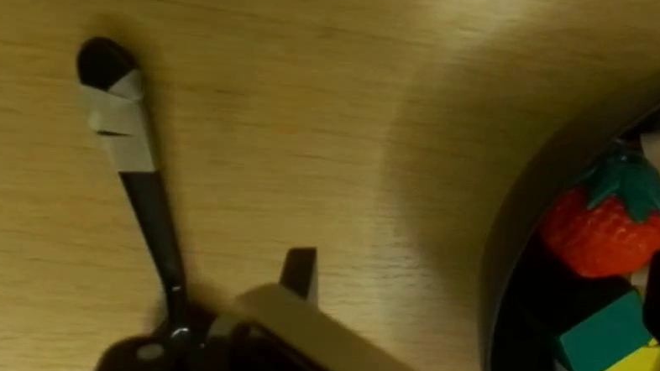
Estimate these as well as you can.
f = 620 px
the red toy strawberry at (x=610, y=237) to the spot at (x=589, y=268) dist	16mm.
far object the spot at (x=243, y=269) vs the spot at (x=589, y=268)	The spot at (x=243, y=269).
camera range gap the spot at (x=484, y=187) over the red toy strawberry at (x=610, y=237)	36mm.
the spot at (x=299, y=34) distance to camera	206mm.
farther of the spot at (x=449, y=366) and the spot at (x=123, y=87)	The spot at (x=449, y=366).
camera-to-spot at (x=219, y=36) distance	205mm.
the spot at (x=299, y=34) / the spot at (x=243, y=269) distance	90mm.
